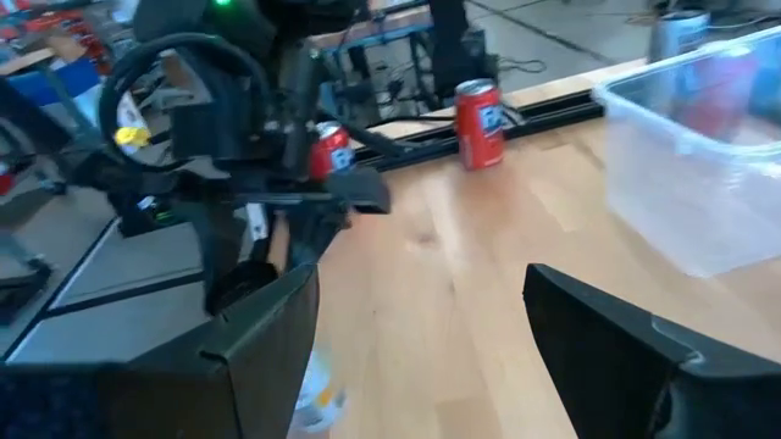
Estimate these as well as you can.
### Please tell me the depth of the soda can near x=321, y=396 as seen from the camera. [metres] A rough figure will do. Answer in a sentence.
The soda can near x=321, y=396 has a depth from the camera of 0.33 metres.

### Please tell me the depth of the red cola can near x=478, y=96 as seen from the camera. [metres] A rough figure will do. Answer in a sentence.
The red cola can near x=478, y=96 has a depth from the camera of 0.57 metres.

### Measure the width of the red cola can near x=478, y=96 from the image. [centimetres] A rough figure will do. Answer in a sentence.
A grasp on the red cola can near x=478, y=96 requires a jaw opening of about 7 centimetres.

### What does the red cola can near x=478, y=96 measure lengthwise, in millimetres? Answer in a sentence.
The overall length of the red cola can near x=478, y=96 works out to 130 millimetres.

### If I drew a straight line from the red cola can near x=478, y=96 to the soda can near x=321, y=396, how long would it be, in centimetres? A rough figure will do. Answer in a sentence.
Going straight from the red cola can near x=478, y=96 to the soda can near x=321, y=396 covers 44 centimetres.

